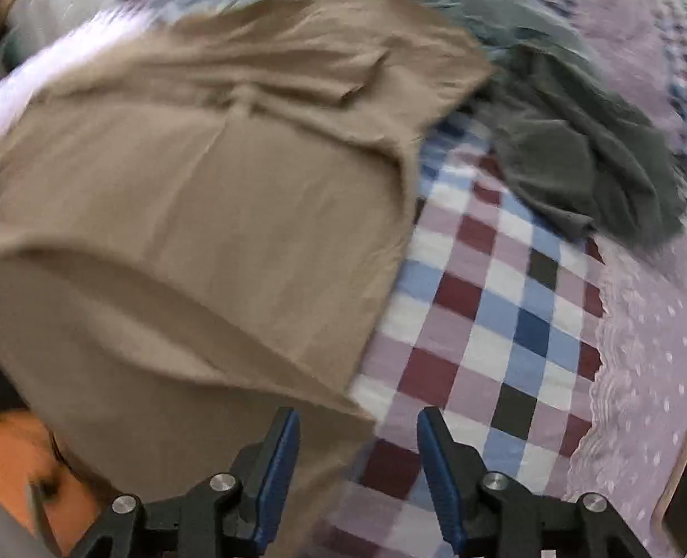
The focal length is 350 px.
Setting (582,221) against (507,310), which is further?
(582,221)

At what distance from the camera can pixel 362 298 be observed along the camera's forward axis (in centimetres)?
17.5

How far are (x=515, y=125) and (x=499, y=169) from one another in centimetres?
4.8

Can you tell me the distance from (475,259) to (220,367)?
15.3 centimetres

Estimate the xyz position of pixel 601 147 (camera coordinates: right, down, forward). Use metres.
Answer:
(0.219, -0.124, 0.223)

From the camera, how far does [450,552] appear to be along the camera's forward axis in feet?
0.394

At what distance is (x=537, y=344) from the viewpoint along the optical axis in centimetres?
17.1

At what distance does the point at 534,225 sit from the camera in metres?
0.216

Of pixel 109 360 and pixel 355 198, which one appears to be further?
pixel 355 198

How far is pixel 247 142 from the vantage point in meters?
0.217

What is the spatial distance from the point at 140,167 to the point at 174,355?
0.482 ft

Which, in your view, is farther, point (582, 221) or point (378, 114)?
point (378, 114)

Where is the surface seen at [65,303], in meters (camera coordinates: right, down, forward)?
(-0.168, 0.007, 0.159)

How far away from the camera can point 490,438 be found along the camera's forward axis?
0.472 feet

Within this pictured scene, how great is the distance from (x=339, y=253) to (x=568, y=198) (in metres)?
0.185

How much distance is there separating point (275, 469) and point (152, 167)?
0.216 m

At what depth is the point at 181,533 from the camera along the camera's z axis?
5.2 centimetres

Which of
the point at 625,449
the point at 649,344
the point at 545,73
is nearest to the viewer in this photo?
the point at 625,449

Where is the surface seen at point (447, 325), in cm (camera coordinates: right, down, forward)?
(5.4, 2.3, 17.2)

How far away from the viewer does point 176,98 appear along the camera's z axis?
0.813ft

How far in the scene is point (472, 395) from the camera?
15.4 cm

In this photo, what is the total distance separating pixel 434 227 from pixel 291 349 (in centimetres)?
11.2

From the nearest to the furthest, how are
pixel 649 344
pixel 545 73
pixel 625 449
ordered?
pixel 625 449, pixel 649 344, pixel 545 73
